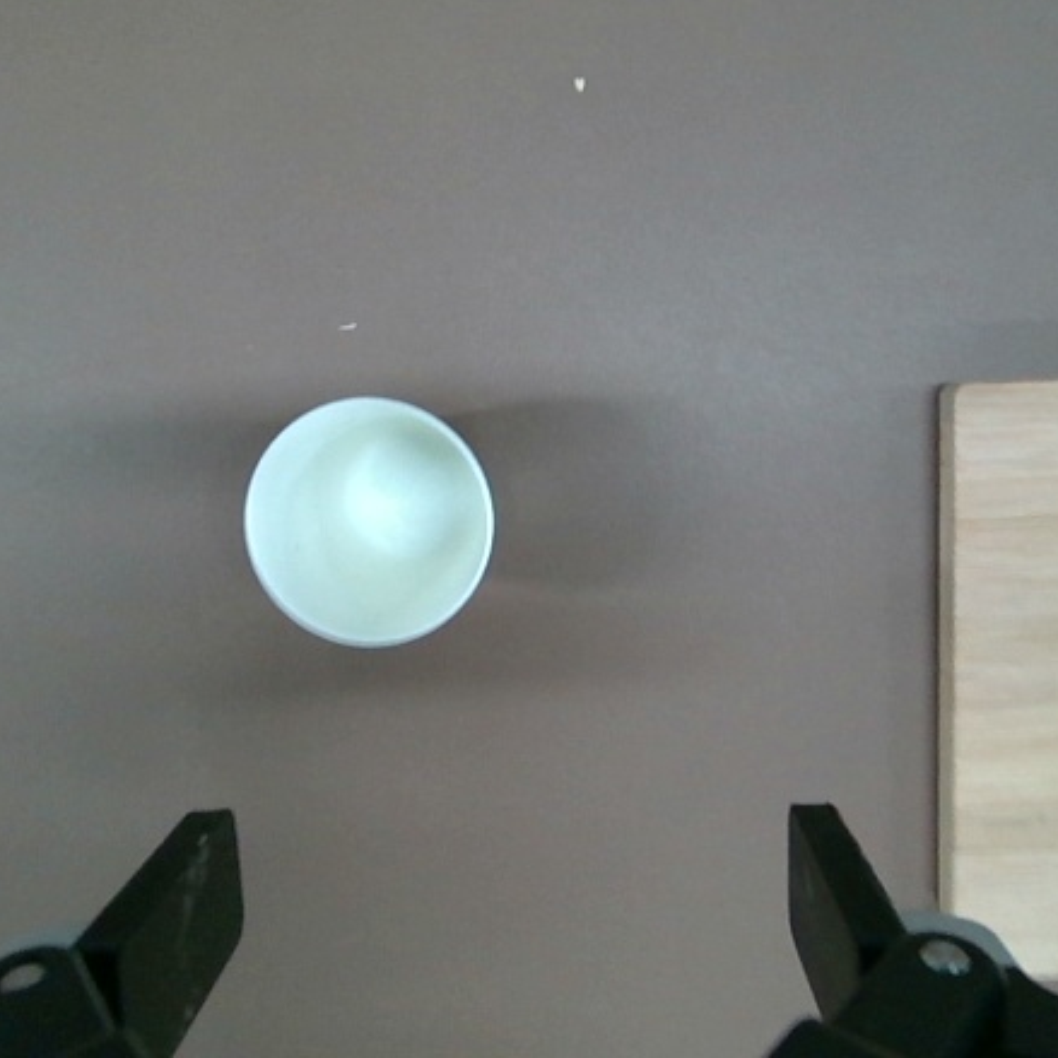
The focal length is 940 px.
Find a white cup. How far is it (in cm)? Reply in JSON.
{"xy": [367, 516], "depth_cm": 36.2}
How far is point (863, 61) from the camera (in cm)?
34.9
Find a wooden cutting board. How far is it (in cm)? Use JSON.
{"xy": [1054, 468], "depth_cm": 34.8}
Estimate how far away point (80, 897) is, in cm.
37.9
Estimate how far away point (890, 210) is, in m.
0.354
